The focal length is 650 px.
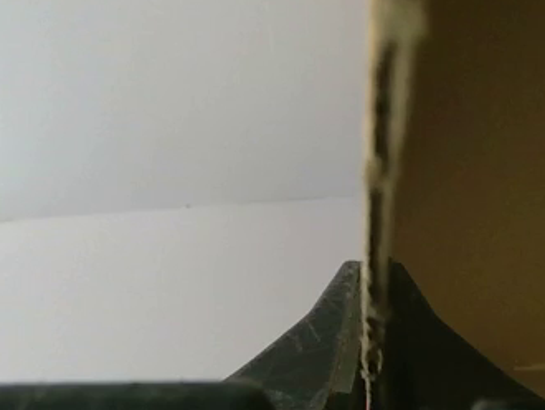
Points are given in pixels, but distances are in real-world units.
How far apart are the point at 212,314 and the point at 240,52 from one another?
352mm

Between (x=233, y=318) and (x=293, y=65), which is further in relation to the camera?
(x=233, y=318)

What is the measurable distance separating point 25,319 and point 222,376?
265 millimetres

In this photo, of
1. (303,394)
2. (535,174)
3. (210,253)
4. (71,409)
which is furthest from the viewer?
(210,253)

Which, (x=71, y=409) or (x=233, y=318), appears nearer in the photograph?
(x=71, y=409)

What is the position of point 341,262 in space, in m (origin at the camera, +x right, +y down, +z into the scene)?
(0.095, 0.078, 0.888)

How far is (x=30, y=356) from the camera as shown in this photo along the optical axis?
86.0cm

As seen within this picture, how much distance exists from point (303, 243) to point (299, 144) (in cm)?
15.2

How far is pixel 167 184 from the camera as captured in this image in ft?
2.938

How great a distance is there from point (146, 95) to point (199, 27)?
12.1cm

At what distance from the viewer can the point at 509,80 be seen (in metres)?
0.129

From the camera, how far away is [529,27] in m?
0.118

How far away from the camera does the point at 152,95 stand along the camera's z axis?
747mm

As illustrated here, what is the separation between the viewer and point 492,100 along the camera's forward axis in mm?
134

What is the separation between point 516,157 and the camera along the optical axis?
0.148m

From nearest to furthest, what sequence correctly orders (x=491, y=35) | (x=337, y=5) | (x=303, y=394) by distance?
(x=303, y=394)
(x=491, y=35)
(x=337, y=5)

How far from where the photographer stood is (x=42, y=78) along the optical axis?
0.722 m

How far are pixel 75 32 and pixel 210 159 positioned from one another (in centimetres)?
24.4

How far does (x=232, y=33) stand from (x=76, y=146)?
0.873 feet

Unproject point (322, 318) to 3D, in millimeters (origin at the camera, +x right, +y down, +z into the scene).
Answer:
(8, 19, 107)

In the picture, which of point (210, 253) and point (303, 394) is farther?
point (210, 253)

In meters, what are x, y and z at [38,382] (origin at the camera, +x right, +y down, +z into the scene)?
(-0.279, 0.215, 0.841)

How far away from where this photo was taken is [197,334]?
0.856 m
